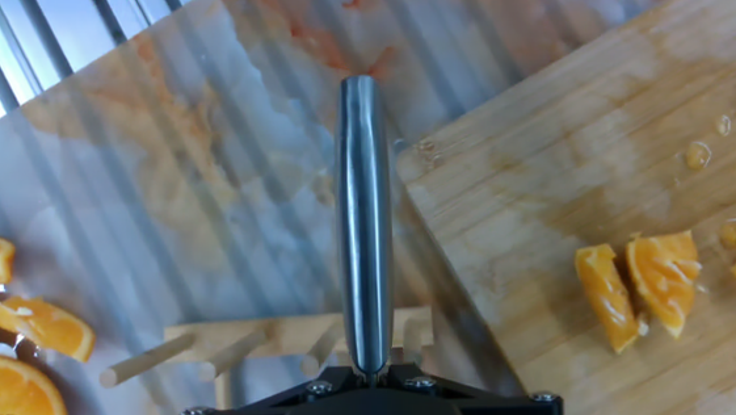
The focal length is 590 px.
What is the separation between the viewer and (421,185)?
0.335m

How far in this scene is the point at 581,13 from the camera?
35.1 cm

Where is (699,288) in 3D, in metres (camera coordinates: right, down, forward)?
(0.183, 0.044, 0.324)

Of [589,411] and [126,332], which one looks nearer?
[589,411]

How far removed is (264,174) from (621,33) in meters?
0.220

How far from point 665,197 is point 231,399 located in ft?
0.897

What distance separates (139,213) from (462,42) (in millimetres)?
219

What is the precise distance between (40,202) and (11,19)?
117 mm

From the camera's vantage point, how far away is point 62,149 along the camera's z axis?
0.365 meters

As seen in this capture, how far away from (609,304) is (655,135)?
3.87 inches

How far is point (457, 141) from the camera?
13.23 inches

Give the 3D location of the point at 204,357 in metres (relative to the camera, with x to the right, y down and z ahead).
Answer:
(-0.094, 0.086, 0.340)

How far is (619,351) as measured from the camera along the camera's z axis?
321mm

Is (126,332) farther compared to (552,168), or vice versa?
(126,332)

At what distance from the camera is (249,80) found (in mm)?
361

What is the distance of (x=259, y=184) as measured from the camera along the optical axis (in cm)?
35.7

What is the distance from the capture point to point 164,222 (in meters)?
0.359

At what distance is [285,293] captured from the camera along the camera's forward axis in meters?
0.352

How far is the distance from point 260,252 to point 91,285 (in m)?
0.104

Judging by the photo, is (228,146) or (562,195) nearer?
(562,195)

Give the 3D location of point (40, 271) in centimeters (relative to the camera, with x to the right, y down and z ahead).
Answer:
(-19.8, 3.8, 36.1)
